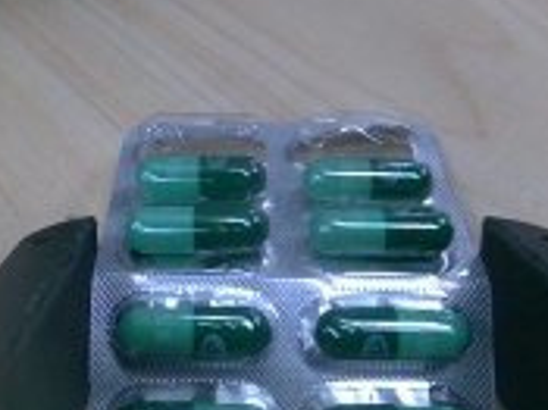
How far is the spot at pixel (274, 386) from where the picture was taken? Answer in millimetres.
about 85mm
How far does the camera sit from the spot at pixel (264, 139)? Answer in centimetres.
about 11.2cm
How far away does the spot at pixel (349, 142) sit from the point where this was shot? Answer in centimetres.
about 11.1cm
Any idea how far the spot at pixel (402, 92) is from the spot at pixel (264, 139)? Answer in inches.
about 1.7in
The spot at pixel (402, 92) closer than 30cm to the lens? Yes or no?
yes
